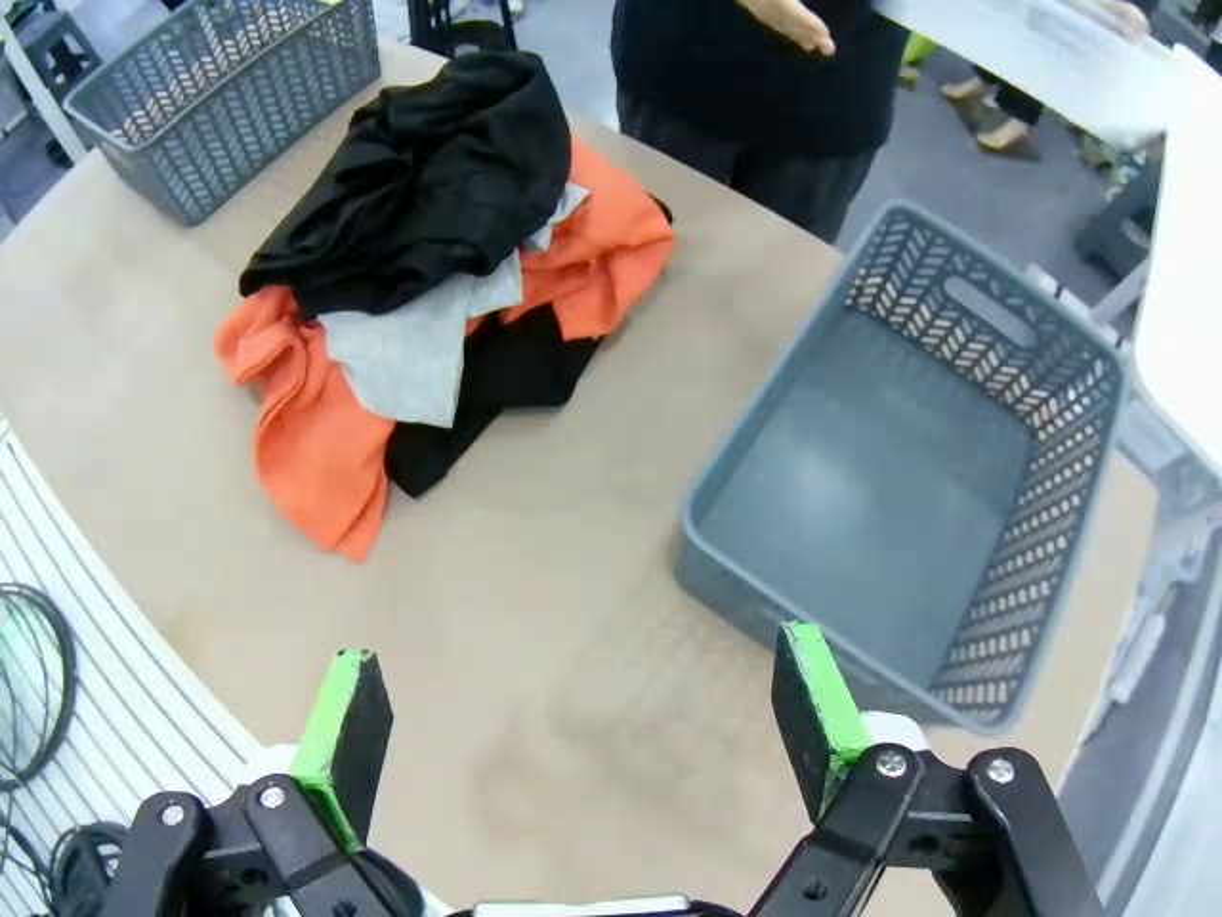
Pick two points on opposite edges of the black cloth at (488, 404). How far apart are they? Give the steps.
Physical span ~ 15.9 cm
Edge pixels: (416, 495), (556, 321)
Span in the image = sqrt((556 - 416)**2 + (495 - 321)**2) = 223 px
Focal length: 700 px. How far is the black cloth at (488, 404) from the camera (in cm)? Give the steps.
Depth = focal length * physical span / span in the image = 700 * 15.9 / 223 = 49.9 cm
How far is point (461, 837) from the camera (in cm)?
39.7
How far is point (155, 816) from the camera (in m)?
0.077
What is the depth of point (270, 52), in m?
0.501
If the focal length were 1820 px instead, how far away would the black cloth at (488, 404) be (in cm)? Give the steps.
Depth = focal length * physical span / span in the image = 1820 * 15.9 / 223 = 129.8 cm
